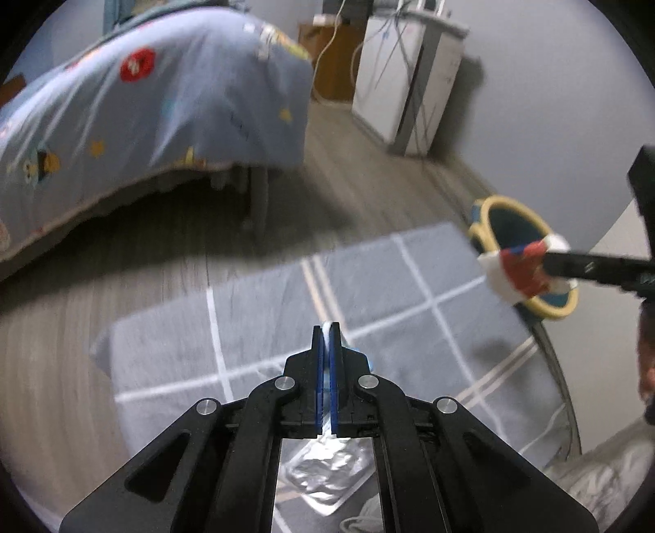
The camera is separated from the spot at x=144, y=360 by 8.1 inches.
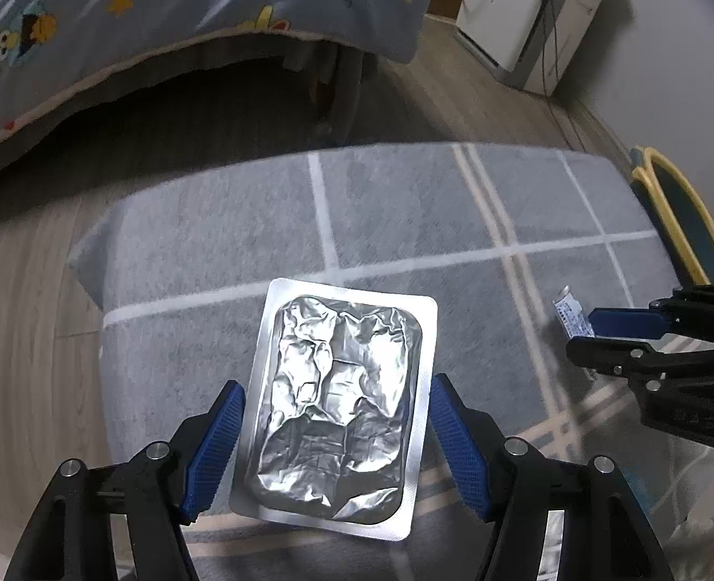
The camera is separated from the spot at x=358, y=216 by 8.0 inches.
